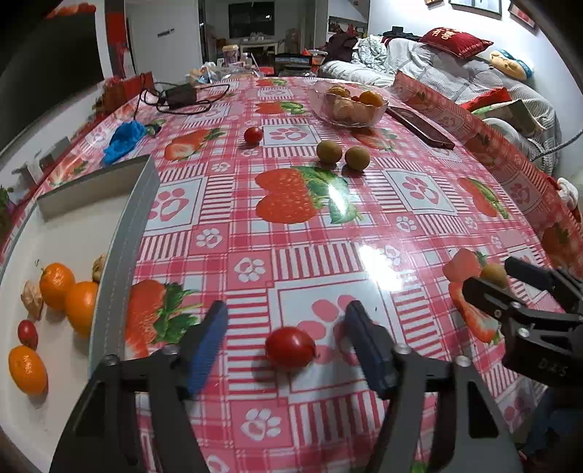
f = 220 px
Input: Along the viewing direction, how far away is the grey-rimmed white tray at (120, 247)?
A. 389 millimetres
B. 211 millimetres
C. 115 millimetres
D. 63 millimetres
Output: C. 115 millimetres
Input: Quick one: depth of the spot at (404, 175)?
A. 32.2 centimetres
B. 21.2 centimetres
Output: B. 21.2 centimetres
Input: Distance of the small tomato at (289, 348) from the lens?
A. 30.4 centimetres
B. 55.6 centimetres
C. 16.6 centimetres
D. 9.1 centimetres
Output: D. 9.1 centimetres
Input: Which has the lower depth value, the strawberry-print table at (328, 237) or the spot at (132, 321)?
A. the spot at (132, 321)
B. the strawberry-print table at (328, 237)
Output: A. the spot at (132, 321)
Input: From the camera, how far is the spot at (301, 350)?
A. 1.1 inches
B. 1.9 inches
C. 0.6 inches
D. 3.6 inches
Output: D. 3.6 inches
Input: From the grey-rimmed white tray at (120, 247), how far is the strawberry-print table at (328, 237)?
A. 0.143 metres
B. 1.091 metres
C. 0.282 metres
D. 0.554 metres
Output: A. 0.143 metres
